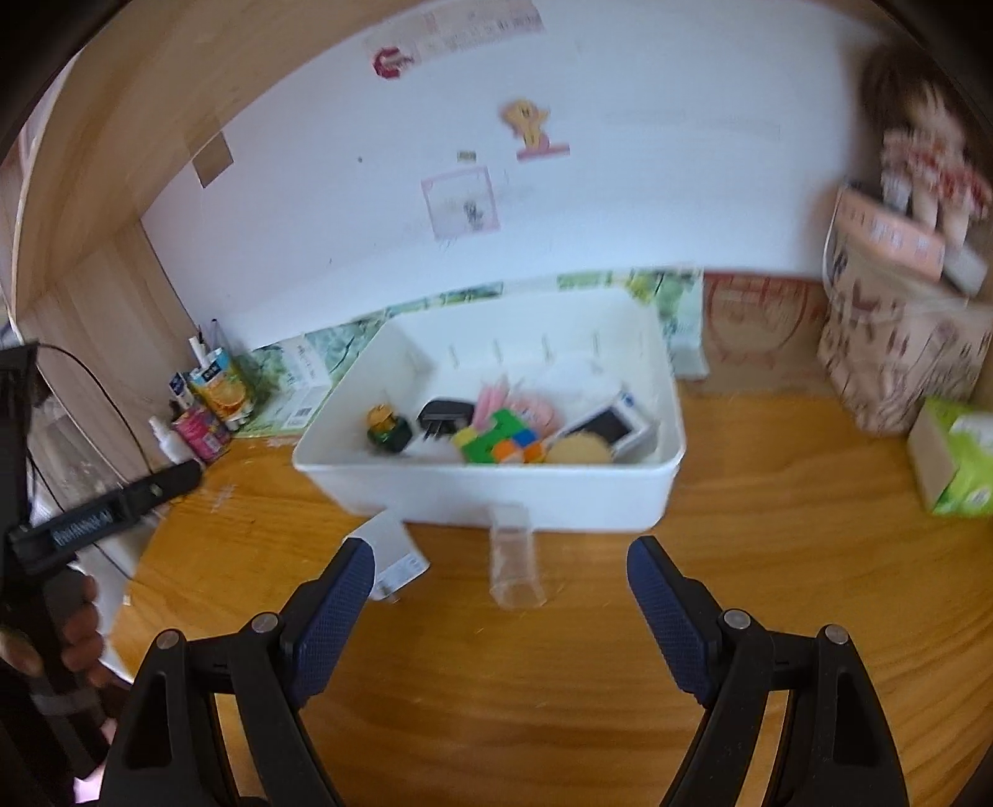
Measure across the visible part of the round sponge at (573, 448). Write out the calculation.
Real size ≈ 4.8 cm
Opposite edges: (549, 448), (610, 448)
Apparent size = 610 - 549 = 61 px
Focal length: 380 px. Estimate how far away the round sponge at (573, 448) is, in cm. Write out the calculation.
Depth = focal length × real size / apparent size = 380 × 4.8 / 61 = 29.9 cm
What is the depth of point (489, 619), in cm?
25.6
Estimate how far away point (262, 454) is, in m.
0.49
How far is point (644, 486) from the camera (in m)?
0.22
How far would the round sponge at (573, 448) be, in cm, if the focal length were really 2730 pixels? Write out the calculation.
Depth = focal length × real size / apparent size = 2730 × 4.8 / 61 = 214.8 cm
